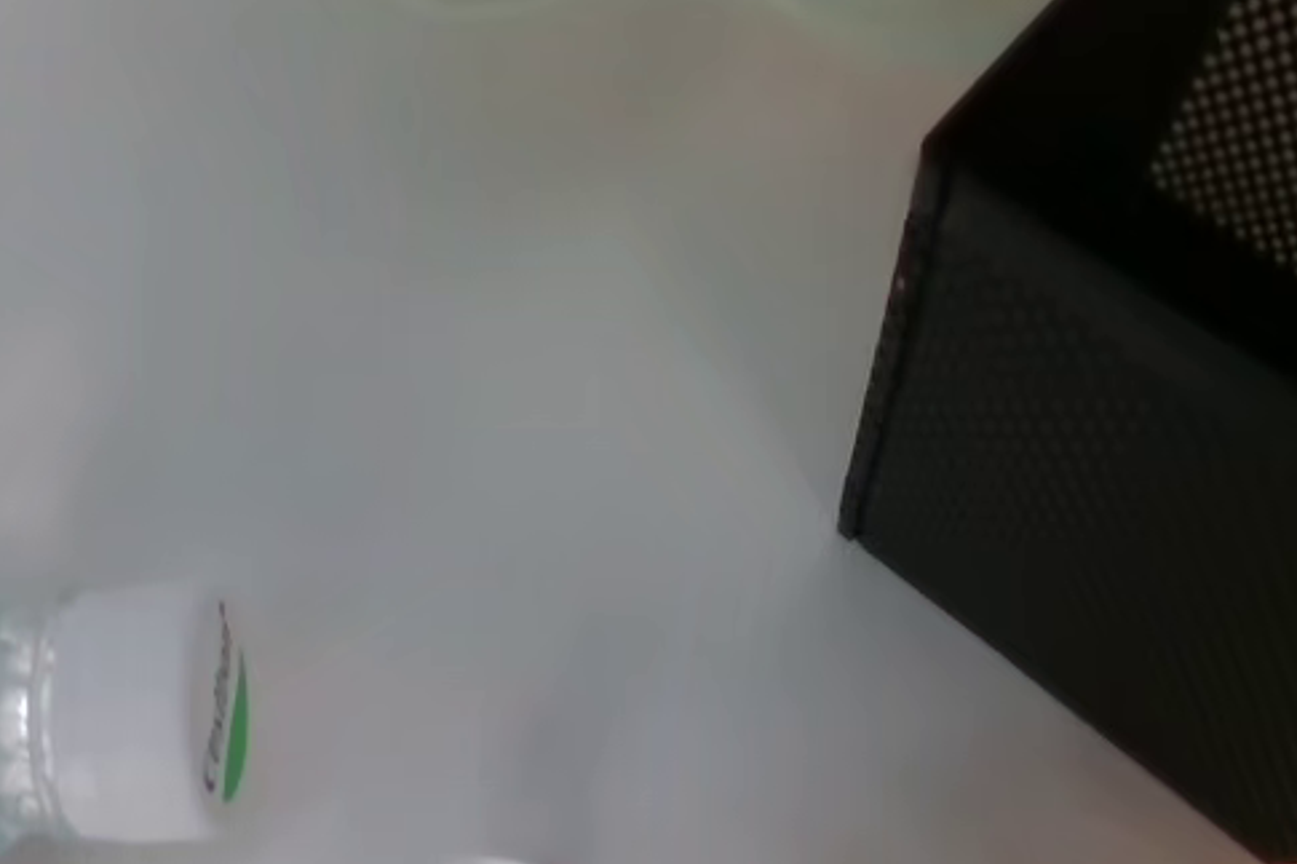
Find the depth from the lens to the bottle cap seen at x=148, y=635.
238 millimetres
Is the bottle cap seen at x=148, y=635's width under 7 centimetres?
yes
